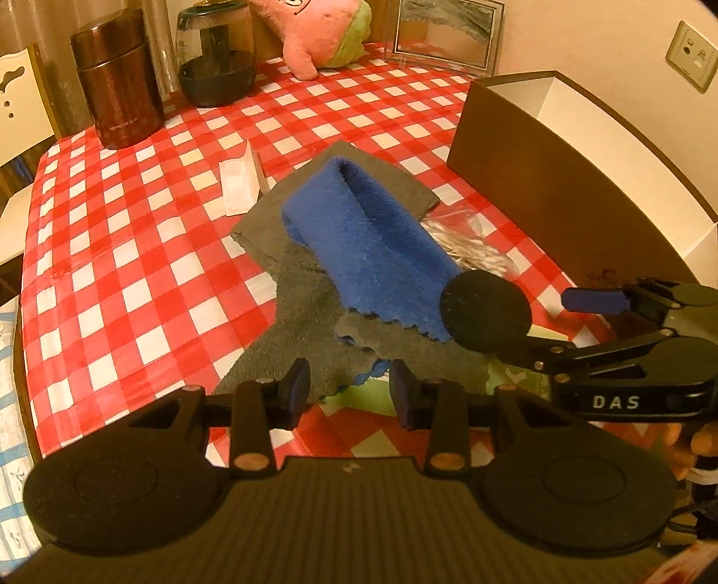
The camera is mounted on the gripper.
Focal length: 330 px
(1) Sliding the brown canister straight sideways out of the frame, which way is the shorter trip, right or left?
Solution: left
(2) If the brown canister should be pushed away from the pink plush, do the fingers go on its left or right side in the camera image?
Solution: right
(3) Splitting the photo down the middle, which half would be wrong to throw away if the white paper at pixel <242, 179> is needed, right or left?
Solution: left
